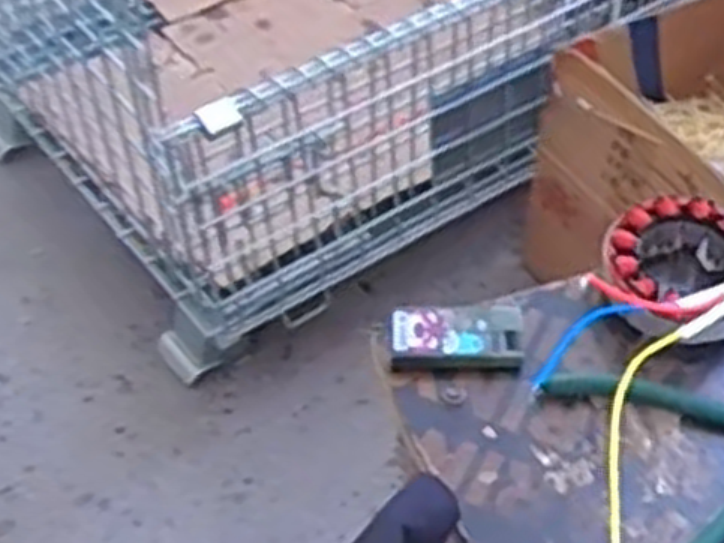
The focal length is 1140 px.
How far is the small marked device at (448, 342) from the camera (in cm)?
58.9
